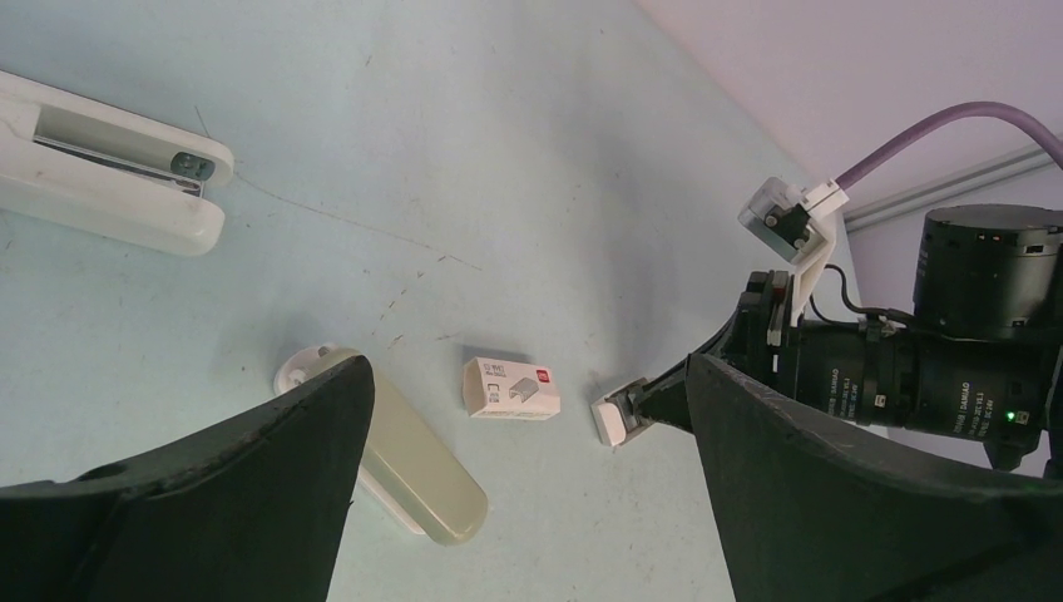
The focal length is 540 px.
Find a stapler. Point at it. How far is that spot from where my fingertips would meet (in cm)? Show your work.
Where the fingertips would meet: pixel (528, 367), depth ≈ 14.9 cm
Stapler: pixel (108, 172), depth ≈ 19.2 cm
Ahead = object depth - fingertip depth = 19.2 - 14.9 = 4.3 cm
Right of the fingertips ≈ -15.2 cm
Down from the fingertips ≈ -6.5 cm
Straight-line distance = √(ahead² + right² + down²) = √(4.3² + (-15.2)² + (-6.5)²) = 17.1 cm
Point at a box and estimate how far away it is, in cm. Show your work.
Pixel: (510, 389)
Opposite edges: (510, 417), (513, 362)
Size in the image = √((513 - 510)² + (417 - 362)²) = 55 px
Real size ≈ 3.1 cm
Distance from the camera = focal length · real size / size in the image = 540 · 3.1 / 55 = 30.4 cm
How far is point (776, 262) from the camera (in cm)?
65.0
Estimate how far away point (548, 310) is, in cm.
36.7
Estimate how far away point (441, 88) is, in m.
0.355
